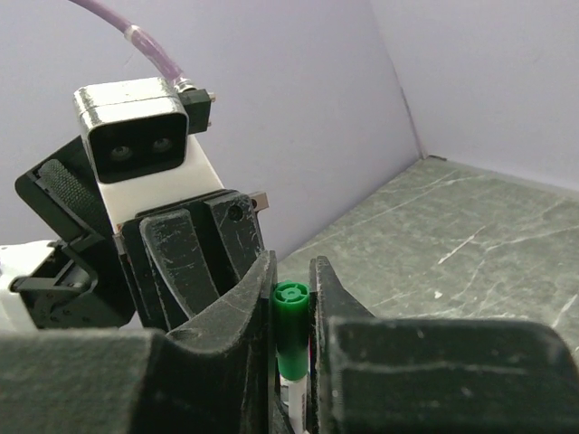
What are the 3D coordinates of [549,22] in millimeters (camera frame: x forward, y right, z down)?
(495, 346, -260)

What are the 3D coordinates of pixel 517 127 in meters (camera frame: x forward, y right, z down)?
(0.644, 0.389, -0.154)

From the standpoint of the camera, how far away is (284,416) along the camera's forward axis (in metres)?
0.153

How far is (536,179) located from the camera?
66.3 centimetres

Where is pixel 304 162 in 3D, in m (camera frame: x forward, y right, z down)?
(0.803, 0.031, -0.112)

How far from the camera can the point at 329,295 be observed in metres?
0.099

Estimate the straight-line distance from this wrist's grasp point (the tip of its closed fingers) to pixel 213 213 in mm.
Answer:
59

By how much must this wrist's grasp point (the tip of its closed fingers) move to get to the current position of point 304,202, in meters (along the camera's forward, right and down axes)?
(0.682, 0.029, -0.048)

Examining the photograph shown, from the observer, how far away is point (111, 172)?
0.186 meters

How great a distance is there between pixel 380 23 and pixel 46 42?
58.1 centimetres

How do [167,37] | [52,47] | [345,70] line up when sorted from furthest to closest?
[345,70], [167,37], [52,47]

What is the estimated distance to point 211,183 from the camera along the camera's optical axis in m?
0.209

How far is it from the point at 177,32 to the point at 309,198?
0.393 metres

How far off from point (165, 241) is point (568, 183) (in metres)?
0.681

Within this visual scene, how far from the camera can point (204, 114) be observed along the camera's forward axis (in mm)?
198

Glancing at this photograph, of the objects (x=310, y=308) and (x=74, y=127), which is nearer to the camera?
(x=310, y=308)

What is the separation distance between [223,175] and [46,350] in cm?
72.0

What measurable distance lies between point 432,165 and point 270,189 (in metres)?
0.366

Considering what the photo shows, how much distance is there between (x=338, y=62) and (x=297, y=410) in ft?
2.401

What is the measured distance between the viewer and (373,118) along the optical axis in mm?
841

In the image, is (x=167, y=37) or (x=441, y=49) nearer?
(x=167, y=37)

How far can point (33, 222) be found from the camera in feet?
2.087

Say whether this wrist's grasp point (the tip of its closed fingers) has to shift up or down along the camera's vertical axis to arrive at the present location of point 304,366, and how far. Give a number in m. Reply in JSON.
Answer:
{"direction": "down", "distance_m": 0.031}

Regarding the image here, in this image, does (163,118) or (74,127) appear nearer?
(163,118)

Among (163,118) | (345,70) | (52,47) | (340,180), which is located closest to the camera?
(163,118)

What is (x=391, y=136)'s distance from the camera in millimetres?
874

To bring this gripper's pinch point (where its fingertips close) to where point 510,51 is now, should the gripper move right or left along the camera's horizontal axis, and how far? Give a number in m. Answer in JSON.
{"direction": "right", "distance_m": 0.331}
